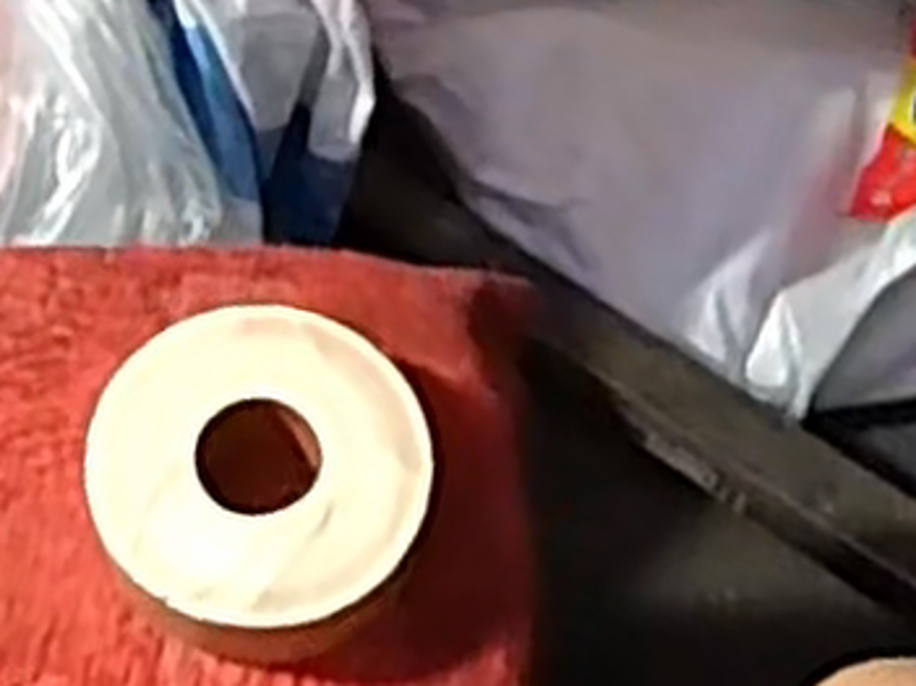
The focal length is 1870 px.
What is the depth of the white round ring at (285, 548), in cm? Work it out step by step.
Edges: (258, 304), (258, 664)
Physical size ~ 10.5 cm
Size in pixels = 664 - 304 = 360 px
Distance from the camera = focal length * physical size / size in pixels = 1870 * 10.5 / 360 = 54.5 cm
